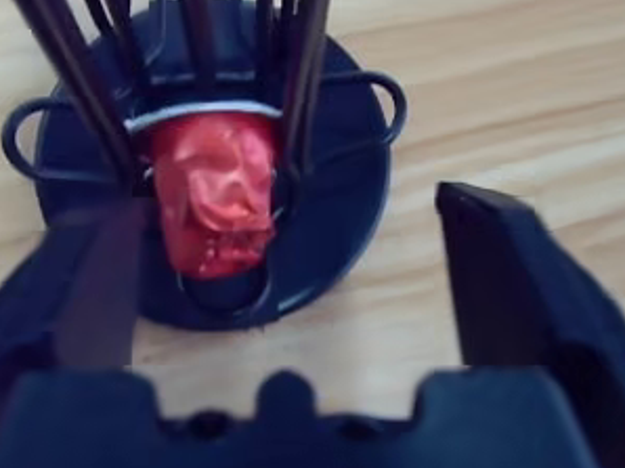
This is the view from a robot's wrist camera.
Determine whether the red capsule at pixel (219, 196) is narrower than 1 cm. no
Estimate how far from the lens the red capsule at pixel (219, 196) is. 11.9 cm
